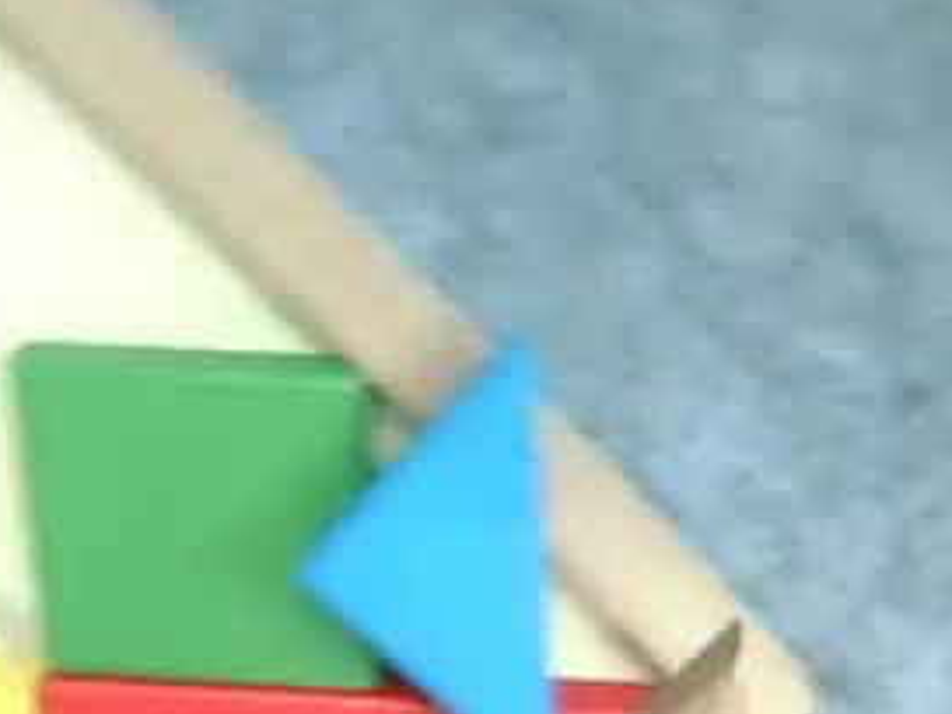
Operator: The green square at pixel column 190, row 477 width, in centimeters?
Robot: around 3.2 cm
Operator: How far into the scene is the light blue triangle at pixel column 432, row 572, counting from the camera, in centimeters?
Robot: around 15.9 cm
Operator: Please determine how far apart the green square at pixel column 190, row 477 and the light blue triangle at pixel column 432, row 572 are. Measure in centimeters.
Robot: around 2.7 cm
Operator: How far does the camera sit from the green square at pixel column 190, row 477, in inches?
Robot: around 6.4 in
